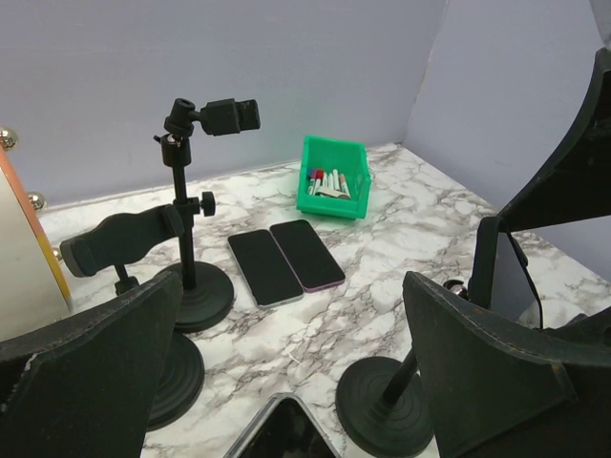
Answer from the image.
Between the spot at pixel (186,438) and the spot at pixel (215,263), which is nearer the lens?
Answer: That's the spot at pixel (186,438).
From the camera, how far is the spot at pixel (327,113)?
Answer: It's 79.4 centimetres away.
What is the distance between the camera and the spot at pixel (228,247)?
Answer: About 57.7 centimetres.
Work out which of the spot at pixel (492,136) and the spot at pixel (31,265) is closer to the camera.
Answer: I'd say the spot at pixel (31,265).
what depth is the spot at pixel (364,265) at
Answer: The depth is 59.0 centimetres.
